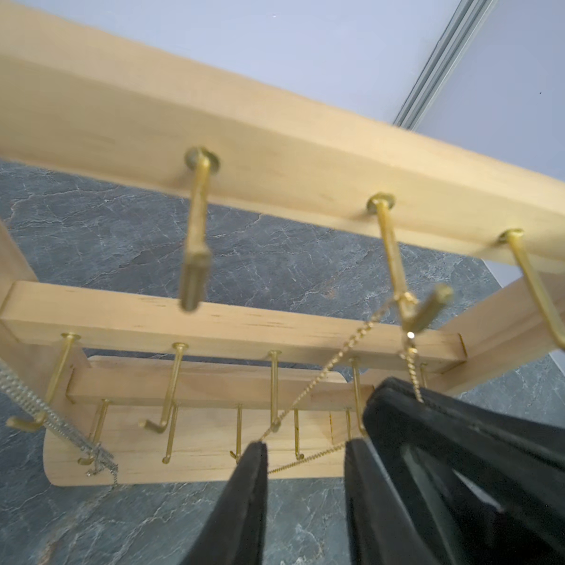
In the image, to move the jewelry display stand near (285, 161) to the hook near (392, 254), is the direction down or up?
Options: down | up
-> down
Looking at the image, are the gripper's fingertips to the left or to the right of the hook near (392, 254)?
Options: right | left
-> left
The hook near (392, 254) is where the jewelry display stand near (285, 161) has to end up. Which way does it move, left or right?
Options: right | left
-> right
